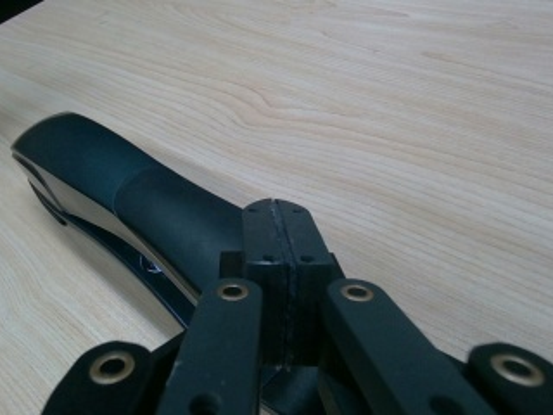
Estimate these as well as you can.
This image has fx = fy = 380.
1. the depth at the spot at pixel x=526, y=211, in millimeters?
204 millimeters
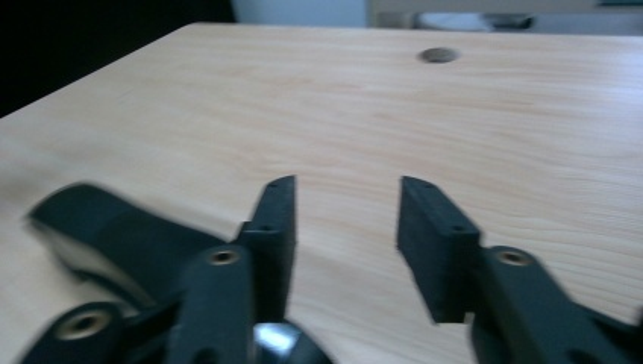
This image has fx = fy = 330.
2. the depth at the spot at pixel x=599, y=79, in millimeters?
335 millimeters
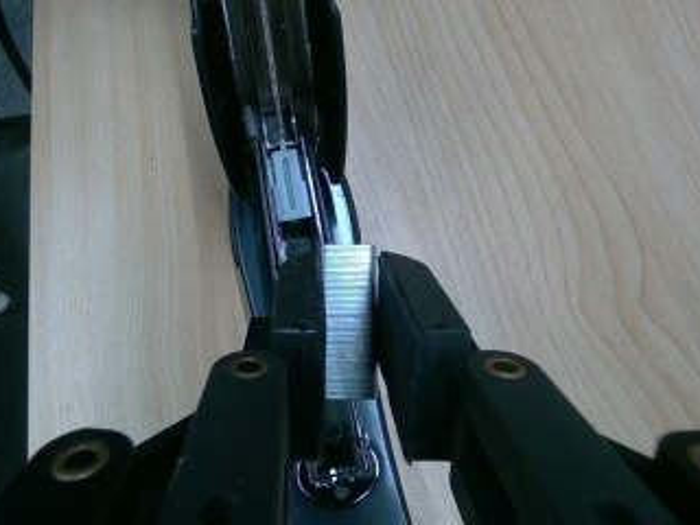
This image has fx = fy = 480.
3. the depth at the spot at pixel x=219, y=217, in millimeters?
209 millimeters
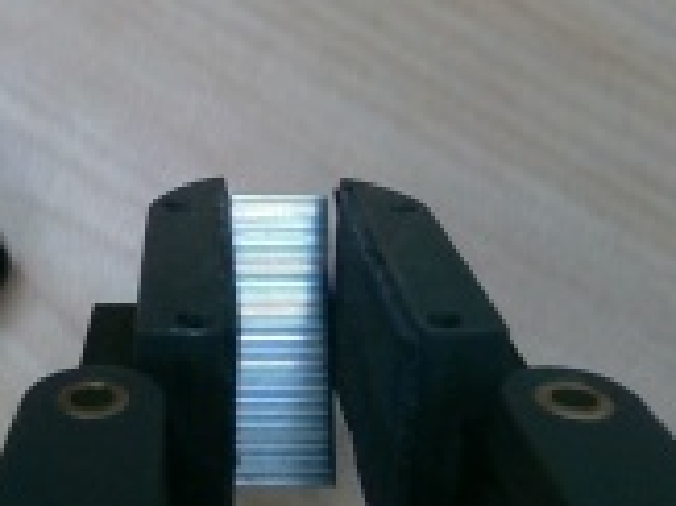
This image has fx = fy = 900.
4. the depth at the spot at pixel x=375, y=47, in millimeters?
149 millimeters
